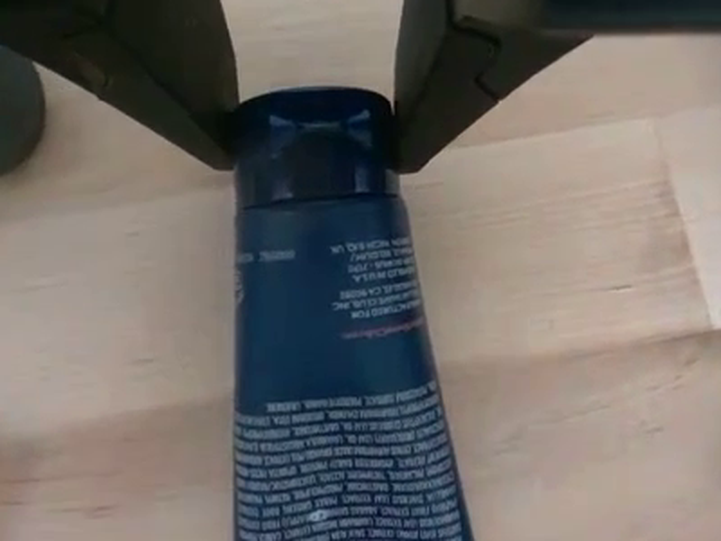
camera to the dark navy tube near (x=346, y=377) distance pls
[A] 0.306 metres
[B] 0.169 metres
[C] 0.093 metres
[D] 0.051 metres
[C] 0.093 metres
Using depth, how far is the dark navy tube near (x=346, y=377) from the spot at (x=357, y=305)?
0.012 metres
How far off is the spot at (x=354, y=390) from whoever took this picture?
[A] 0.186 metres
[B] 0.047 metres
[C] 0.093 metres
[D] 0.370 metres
[C] 0.093 metres
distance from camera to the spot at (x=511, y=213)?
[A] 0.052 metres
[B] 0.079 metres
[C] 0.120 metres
[C] 0.120 metres
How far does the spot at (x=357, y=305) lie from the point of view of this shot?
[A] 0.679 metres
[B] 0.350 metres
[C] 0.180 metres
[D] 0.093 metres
[D] 0.093 metres
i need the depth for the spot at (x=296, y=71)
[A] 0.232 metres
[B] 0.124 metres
[B] 0.124 metres
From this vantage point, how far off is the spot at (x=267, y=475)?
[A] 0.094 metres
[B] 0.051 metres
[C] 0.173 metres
[A] 0.094 metres
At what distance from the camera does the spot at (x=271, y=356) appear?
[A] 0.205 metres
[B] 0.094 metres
[B] 0.094 metres
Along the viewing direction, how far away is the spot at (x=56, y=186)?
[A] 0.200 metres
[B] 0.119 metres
[B] 0.119 metres
